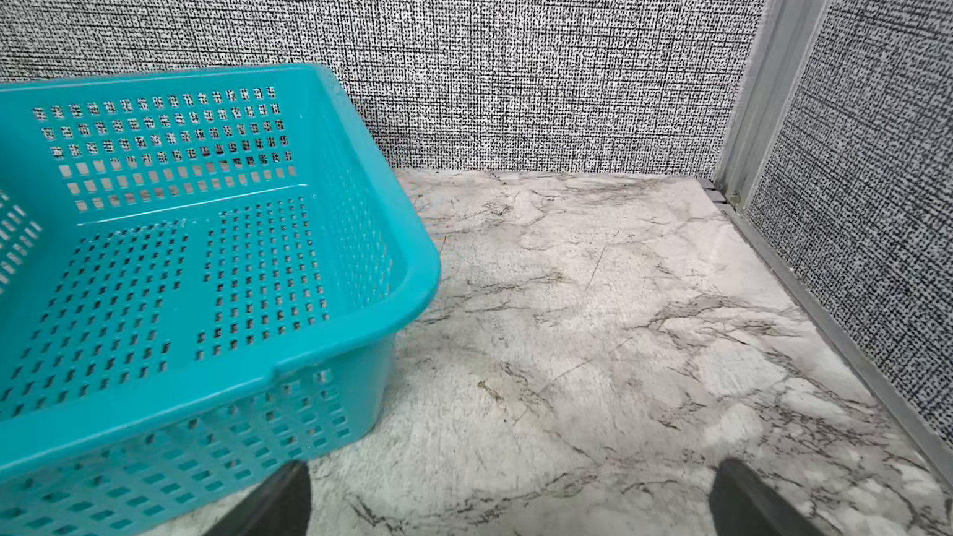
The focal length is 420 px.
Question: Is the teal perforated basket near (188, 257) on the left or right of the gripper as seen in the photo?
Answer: left

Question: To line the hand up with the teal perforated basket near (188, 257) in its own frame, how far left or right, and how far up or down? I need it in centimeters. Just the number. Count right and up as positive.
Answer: (-25.8, -6.2)

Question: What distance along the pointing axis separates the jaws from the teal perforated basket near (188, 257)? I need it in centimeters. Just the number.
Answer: 22.5

